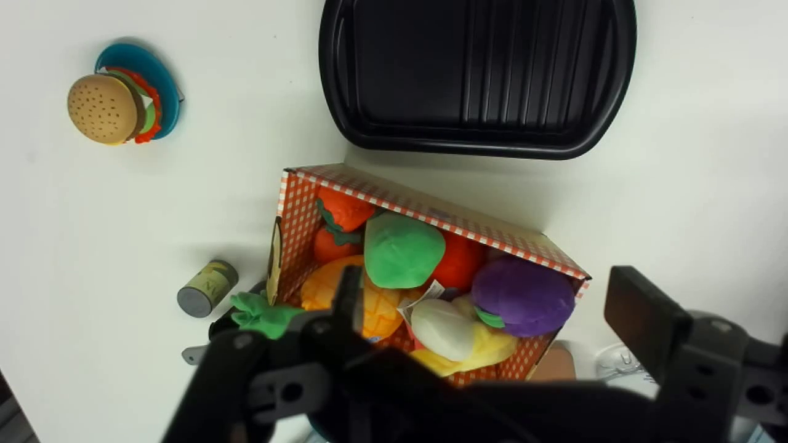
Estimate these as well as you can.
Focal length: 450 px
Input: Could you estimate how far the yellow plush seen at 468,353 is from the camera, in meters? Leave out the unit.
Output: 0.386
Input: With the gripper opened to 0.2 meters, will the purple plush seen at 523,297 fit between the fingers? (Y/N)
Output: Y
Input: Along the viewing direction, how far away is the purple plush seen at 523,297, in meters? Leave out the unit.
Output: 0.361
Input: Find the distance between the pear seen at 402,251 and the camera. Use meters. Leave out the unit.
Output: 0.355
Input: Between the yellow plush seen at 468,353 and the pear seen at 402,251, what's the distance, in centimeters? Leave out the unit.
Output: 11.0
